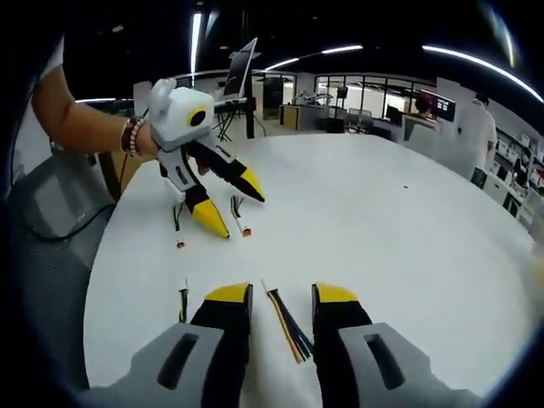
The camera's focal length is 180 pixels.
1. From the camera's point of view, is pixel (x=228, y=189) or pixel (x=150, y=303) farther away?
pixel (x=228, y=189)
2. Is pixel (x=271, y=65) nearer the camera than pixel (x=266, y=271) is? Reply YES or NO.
NO
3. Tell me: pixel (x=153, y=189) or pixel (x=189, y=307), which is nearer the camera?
pixel (x=189, y=307)
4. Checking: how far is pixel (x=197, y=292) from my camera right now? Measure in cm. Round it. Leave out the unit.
14
